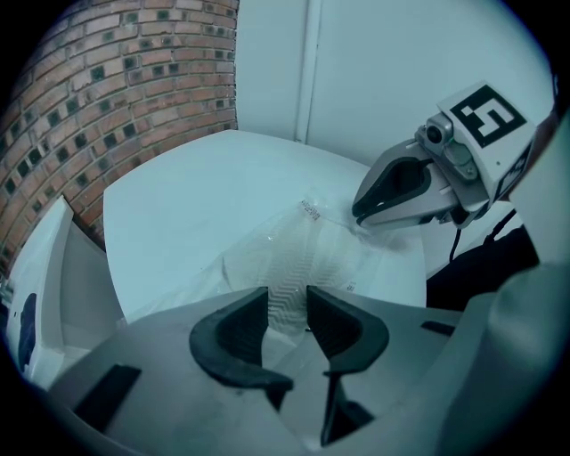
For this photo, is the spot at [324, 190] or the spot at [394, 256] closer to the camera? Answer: The spot at [324, 190] and the spot at [394, 256] differ in depth, and the closer of them is the spot at [394, 256].
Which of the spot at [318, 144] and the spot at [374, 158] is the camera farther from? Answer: For the spot at [318, 144] versus the spot at [374, 158], the deeper object is the spot at [318, 144].
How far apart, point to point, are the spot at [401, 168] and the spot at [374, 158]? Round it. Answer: The vector from the spot at [401, 168] to the spot at [374, 158] has a length of 39 centimeters.
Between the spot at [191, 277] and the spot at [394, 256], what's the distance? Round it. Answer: The distance from the spot at [191, 277] to the spot at [394, 256] is 27 centimeters.
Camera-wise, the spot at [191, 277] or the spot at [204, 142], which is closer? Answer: In this photo, of the spot at [191, 277] and the spot at [204, 142], the one closer to the camera is the spot at [191, 277].
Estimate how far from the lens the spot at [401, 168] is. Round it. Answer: The spot at [401, 168] is at a depth of 12 centimeters.
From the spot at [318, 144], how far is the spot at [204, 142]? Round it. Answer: The straight-line distance between the spot at [318, 144] and the spot at [204, 142] is 45 centimeters.
